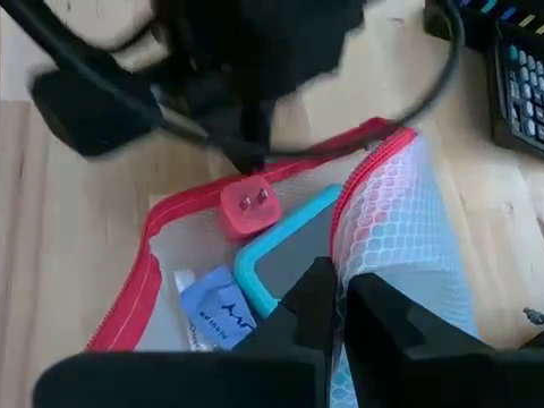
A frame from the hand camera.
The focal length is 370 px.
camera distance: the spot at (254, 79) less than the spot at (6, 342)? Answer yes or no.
yes
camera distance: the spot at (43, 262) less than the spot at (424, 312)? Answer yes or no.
no
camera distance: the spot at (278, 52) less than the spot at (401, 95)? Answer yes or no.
yes
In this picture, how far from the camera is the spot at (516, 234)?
331 mm
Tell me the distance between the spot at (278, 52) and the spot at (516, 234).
309 mm
